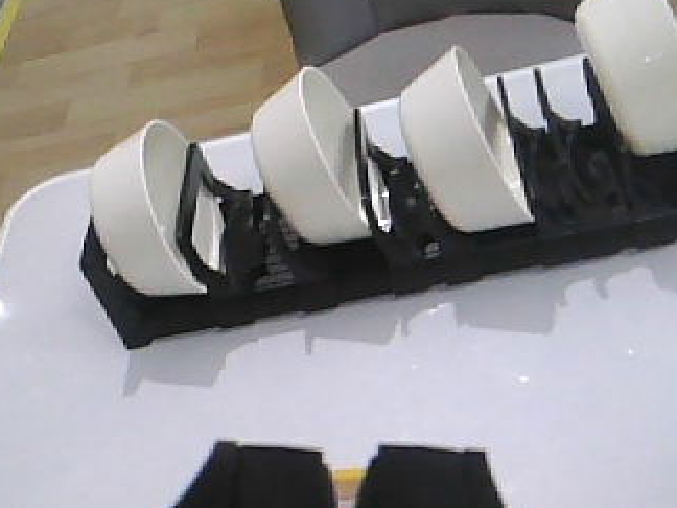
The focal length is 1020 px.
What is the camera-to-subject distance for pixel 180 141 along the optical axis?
70.0cm

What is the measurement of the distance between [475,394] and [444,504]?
1.619ft

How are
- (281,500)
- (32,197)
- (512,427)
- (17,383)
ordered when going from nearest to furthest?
(281,500) → (512,427) → (17,383) → (32,197)

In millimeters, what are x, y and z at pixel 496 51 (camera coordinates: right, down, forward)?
(209, -268, 1368)

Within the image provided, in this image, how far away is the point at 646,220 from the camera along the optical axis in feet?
2.045

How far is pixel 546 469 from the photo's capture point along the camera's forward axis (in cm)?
53.8

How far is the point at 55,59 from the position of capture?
2.921 metres

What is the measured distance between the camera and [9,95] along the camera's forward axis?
2829 millimetres

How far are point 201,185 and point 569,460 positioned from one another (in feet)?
1.036

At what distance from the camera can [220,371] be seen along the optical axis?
2.128 ft

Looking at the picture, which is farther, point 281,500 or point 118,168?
point 118,168

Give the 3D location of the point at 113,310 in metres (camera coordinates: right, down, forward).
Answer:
(-0.144, 0.036, 0.658)

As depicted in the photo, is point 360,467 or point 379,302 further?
point 379,302

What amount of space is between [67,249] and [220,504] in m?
0.707

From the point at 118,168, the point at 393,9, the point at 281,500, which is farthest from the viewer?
the point at 393,9

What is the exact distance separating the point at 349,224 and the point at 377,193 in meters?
0.045

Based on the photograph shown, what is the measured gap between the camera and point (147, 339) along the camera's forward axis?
2.225ft

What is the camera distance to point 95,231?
64.9cm

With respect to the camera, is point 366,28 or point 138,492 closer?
point 138,492

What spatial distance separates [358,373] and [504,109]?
22.0cm

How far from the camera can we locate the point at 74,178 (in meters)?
0.848

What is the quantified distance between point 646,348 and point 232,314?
0.259 metres

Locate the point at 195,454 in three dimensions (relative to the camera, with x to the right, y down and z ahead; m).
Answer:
(-0.085, 0.119, 0.604)
